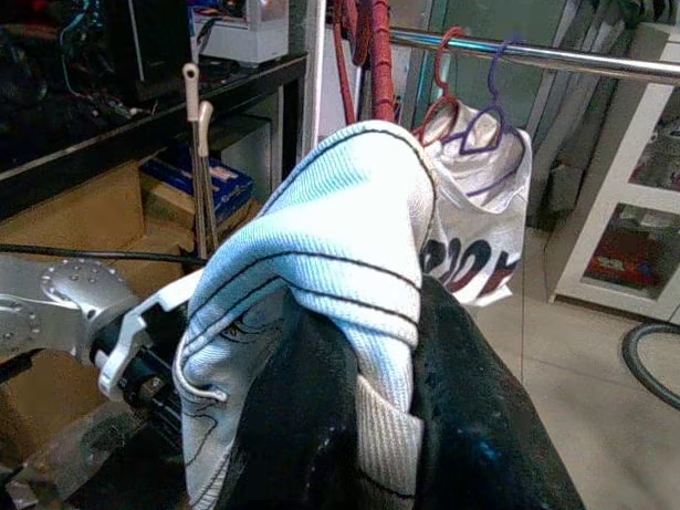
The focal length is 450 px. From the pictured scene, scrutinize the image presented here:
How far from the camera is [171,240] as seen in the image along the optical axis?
1.00 metres

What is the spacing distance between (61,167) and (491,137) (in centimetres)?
66.0

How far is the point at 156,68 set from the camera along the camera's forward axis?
843 mm

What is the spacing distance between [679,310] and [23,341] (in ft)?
5.02

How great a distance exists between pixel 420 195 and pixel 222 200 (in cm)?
104.3

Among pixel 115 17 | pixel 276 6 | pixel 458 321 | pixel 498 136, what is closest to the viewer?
pixel 458 321

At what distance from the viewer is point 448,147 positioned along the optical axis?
586 mm

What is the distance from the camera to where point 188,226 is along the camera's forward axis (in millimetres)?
1008

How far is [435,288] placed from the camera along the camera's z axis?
0.08 metres

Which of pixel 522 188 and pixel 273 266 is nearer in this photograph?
pixel 273 266

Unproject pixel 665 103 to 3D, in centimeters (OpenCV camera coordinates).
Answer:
(79.6, -37.1, 108.2)

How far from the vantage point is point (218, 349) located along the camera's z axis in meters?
0.11

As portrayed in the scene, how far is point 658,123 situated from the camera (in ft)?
3.94

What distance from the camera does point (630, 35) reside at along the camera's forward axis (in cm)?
130.9

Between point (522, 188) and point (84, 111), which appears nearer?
point (522, 188)

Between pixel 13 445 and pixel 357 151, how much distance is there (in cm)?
108.8

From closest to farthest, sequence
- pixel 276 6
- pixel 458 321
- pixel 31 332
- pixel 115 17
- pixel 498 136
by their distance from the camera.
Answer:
1. pixel 458 321
2. pixel 31 332
3. pixel 498 136
4. pixel 115 17
5. pixel 276 6

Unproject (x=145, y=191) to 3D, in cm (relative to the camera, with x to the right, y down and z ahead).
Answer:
(-43.8, -14.2, 99.4)

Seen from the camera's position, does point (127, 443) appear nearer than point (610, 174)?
Yes

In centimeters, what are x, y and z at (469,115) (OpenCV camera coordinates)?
(16.9, -18.1, 57.5)

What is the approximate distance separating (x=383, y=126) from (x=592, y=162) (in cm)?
148.5

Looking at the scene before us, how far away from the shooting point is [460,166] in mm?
587

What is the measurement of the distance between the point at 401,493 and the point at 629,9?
165.6 cm
